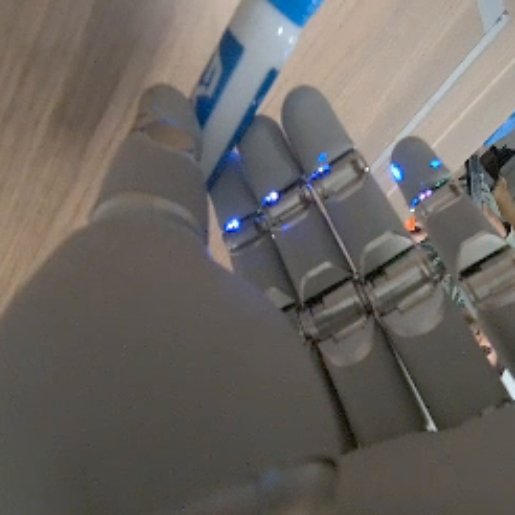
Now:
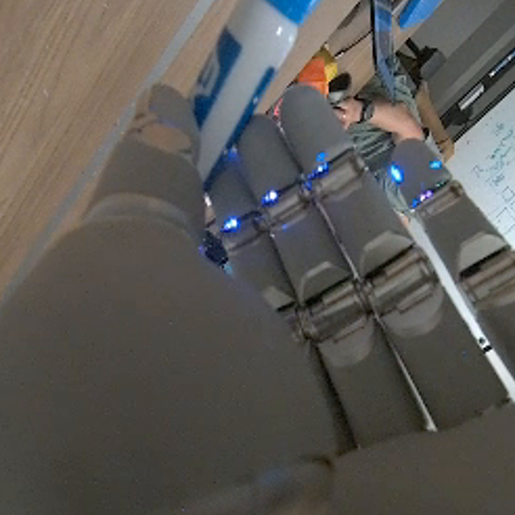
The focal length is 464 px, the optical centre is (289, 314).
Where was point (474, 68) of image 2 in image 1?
out of view
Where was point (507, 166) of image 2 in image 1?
out of view
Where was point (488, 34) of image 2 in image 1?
out of view
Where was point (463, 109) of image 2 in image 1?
out of view
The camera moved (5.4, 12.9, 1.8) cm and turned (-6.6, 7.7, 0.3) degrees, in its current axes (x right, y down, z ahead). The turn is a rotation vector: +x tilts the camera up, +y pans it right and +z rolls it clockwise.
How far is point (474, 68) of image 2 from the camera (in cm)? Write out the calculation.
Same point in image 1: out of view, so can't triangulate
Depth by eye: about 204.6 cm
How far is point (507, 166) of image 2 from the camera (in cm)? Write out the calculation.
Same point in image 1: out of view, so can't triangulate
Depth by eye: about 198.5 cm
